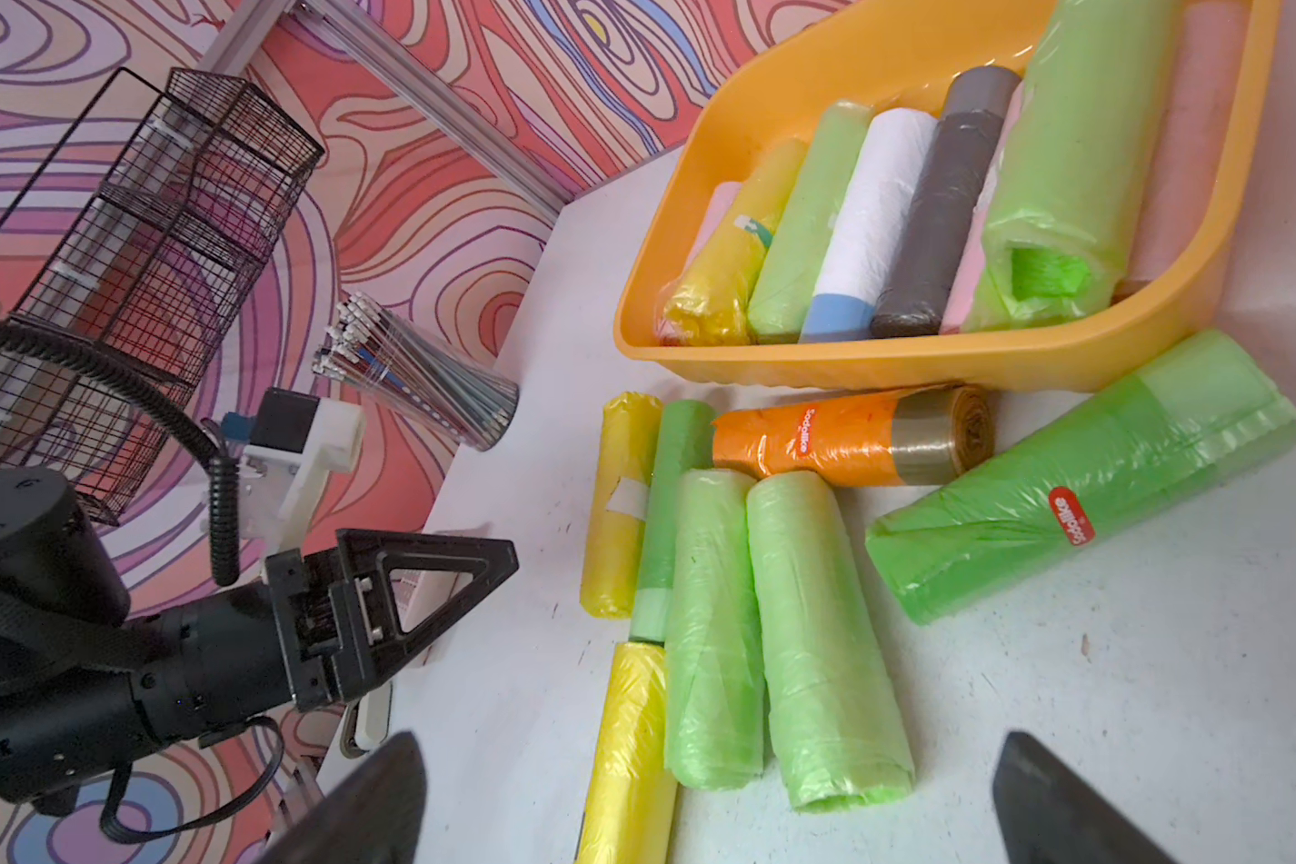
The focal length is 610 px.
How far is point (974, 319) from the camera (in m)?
0.256
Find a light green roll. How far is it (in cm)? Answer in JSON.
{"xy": [715, 621], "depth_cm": 30.6}
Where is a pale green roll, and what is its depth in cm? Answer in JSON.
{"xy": [1061, 224], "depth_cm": 21.4}
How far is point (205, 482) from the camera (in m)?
0.637
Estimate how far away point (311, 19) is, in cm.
70.0
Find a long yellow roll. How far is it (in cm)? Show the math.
Position in the image: (631, 796)
Opposite edges: (587, 795), (673, 809)
Span in pixels = sqrt((673 - 587)^2 + (809 - 795)^2) = 87 px
Actual span ≈ 4.5 cm
Depth = focal length * actual span / span in pixels = 610 * 4.5 / 87 = 31.6 cm
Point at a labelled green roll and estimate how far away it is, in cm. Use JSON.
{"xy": [1194, 417], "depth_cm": 20.9}
